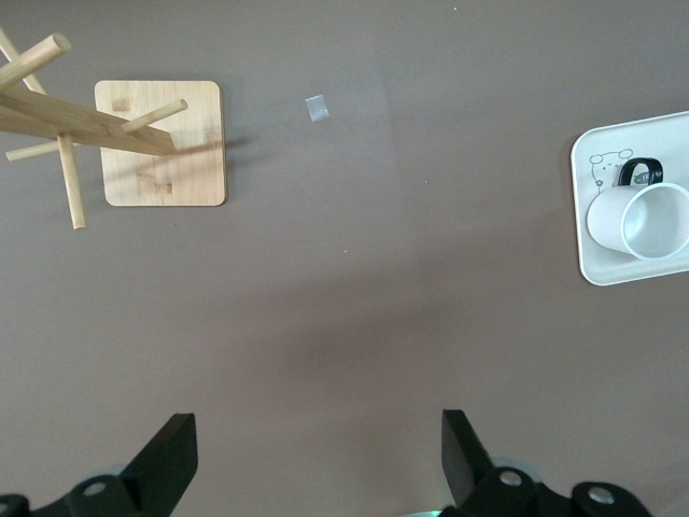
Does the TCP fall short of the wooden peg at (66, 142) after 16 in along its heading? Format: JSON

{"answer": false}

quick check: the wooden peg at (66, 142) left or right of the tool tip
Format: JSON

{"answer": "left"}

